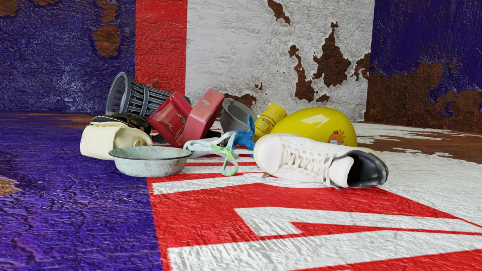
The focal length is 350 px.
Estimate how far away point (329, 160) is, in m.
0.561
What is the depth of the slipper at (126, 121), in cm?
93.1
